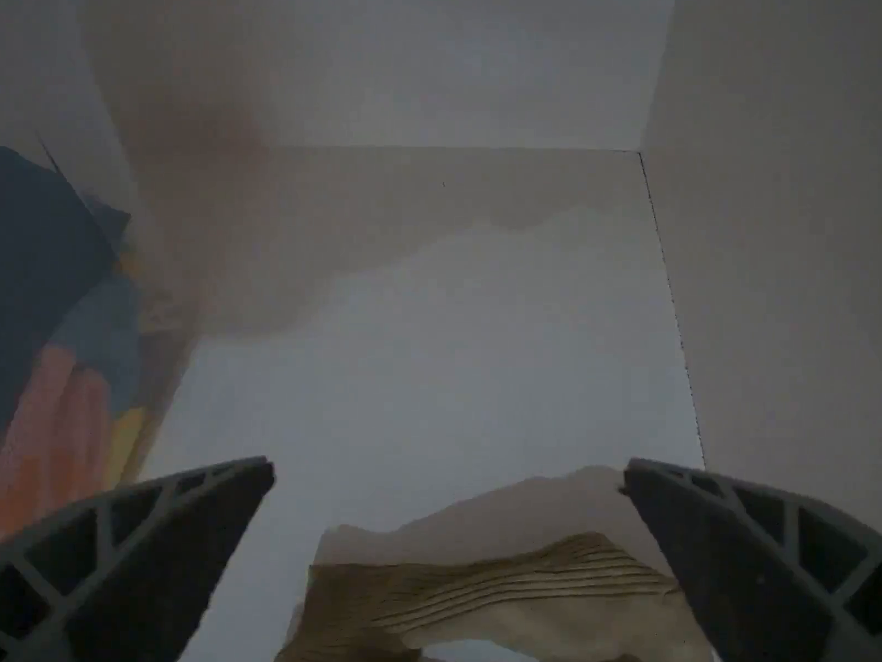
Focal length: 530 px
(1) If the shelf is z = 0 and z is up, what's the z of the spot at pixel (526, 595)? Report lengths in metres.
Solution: 0.028
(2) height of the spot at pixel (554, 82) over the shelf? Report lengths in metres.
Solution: 0.061
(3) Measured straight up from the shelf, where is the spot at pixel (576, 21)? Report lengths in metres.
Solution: 0.109
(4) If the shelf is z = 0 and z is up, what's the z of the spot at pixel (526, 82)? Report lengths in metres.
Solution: 0.060
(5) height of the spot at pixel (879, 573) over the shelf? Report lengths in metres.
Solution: 0.213
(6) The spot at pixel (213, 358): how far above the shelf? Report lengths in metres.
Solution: 0.000
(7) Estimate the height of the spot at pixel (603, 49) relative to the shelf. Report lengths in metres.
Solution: 0.089
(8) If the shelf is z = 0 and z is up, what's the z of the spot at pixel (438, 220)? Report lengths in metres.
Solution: 0.000
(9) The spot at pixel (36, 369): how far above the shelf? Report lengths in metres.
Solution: 0.095
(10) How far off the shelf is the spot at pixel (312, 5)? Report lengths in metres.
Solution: 0.119
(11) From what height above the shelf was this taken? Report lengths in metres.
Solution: 0.282
